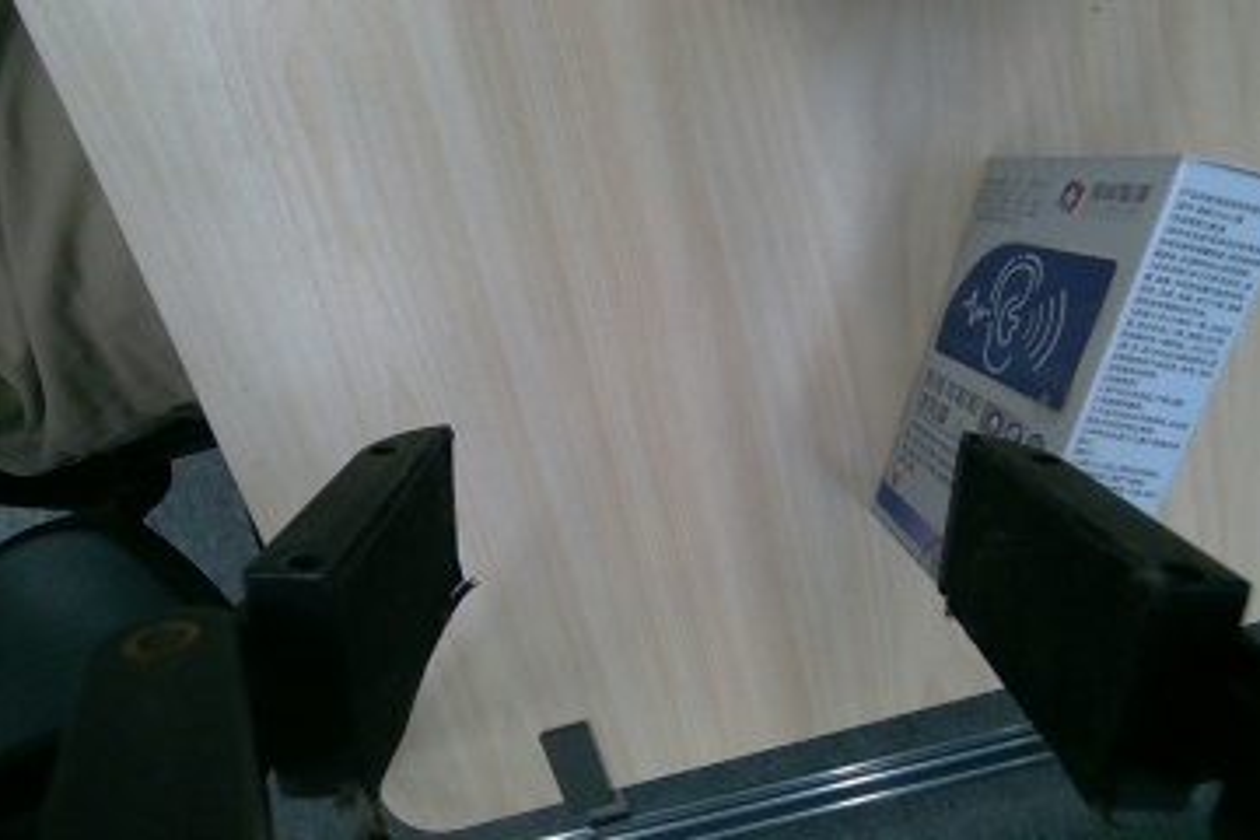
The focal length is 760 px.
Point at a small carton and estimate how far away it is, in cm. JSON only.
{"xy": [1118, 250], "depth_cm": 19.1}
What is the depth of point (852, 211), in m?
0.26
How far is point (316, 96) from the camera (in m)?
0.23
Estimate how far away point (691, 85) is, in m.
0.24
